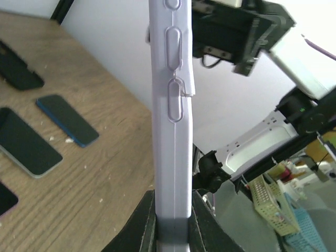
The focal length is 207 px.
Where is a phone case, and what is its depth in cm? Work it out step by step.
Location: (170, 132)
Edge pixels: (152, 126), (192, 125)
Span in pixels = √((192 - 152)² + (126 - 125)²) = 40 px
Physical span ≈ 1.2 cm
Distance = focal length · physical span / span in pixels = 207 · 1.2 / 40 = 6.2 cm
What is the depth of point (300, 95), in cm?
46.5
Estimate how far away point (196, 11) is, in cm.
24.9
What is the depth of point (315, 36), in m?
0.670
